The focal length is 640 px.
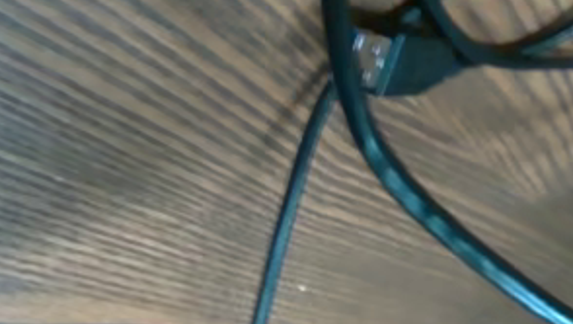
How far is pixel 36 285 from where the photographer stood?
156 millimetres

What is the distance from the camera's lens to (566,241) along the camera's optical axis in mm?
283

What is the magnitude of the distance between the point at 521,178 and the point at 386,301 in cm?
6.9

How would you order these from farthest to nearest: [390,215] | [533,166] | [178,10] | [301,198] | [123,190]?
[533,166] > [390,215] > [301,198] > [123,190] > [178,10]

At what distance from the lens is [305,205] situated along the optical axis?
184 millimetres

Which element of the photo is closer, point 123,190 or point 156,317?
point 123,190

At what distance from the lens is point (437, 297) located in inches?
10.14

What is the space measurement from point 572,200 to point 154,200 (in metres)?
0.185

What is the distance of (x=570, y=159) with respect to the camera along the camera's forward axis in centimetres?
23.9

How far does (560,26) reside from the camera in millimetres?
189

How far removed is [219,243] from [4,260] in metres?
0.054

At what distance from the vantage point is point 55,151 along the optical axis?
136 mm

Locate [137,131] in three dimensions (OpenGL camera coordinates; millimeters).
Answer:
(-33, 7, -143)

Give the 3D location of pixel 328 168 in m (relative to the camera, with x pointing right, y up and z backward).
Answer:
(0.012, -0.002, -0.179)

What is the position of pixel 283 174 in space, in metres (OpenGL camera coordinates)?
(0.000, -0.003, -0.172)

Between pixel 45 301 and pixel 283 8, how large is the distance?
92 mm

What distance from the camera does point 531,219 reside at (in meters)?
0.254

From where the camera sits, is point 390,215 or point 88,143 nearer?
point 88,143

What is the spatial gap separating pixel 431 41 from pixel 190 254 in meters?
0.085

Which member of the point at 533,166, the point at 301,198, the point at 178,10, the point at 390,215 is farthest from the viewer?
the point at 533,166

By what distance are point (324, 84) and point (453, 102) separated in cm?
4.8

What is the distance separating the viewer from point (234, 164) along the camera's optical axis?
162 mm

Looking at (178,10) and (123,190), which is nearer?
(178,10)
